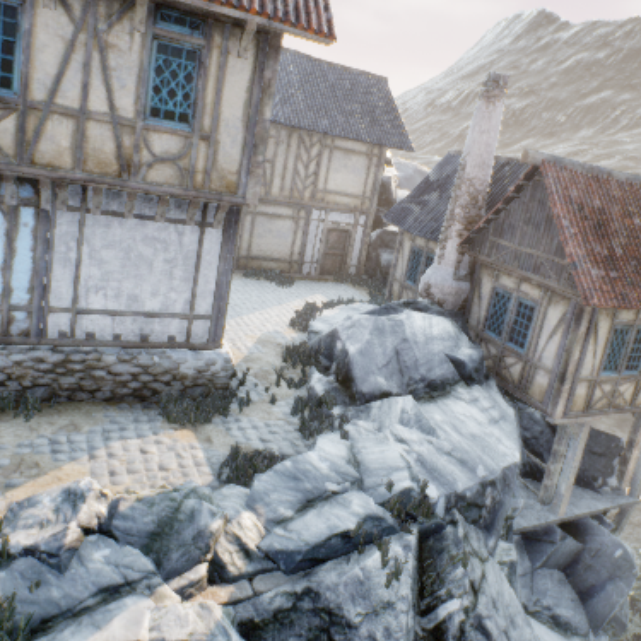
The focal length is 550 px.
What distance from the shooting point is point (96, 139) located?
862cm

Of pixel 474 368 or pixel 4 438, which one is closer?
pixel 4 438

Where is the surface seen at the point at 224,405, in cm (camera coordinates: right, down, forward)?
(-178, 156, 1082)

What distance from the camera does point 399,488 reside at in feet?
28.4

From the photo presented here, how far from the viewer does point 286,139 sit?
20165 mm

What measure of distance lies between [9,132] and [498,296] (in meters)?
11.6

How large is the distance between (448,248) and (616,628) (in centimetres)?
1157

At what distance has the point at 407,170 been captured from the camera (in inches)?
1847

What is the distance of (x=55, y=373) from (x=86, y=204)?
3022mm

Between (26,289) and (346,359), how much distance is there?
20.8 ft

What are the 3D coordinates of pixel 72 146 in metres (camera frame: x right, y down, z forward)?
(-3.80, -2.74, 8.56)

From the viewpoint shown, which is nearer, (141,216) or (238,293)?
(141,216)

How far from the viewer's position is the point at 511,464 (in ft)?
34.8

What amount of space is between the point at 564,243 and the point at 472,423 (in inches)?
181

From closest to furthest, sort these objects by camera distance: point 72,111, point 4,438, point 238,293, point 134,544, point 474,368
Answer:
point 134,544 → point 72,111 → point 4,438 → point 474,368 → point 238,293

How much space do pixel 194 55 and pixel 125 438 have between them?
6.35 m

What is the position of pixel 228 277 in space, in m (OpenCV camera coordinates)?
(-1.74, -0.89, 10.69)

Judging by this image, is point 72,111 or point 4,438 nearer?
point 72,111

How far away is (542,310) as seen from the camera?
13212 millimetres

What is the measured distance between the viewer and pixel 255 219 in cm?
2082

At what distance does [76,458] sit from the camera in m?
8.83

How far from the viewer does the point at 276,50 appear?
9.02 m

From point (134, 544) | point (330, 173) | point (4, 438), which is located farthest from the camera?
point (330, 173)
